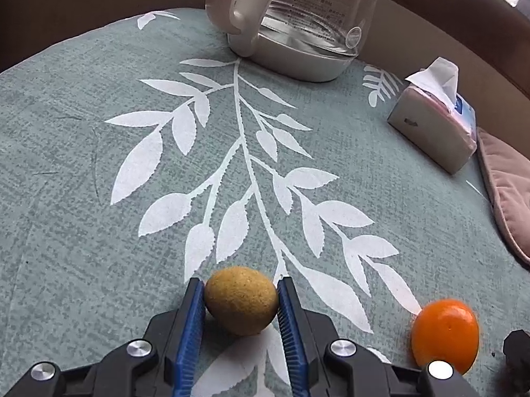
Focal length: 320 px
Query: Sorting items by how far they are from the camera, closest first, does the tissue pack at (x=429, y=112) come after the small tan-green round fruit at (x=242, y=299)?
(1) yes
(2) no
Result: 1
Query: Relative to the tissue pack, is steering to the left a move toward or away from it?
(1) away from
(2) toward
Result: 1
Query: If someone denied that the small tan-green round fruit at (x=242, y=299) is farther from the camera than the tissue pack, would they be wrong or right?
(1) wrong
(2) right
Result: 2
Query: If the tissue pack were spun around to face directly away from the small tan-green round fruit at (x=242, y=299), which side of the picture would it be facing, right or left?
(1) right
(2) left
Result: 1
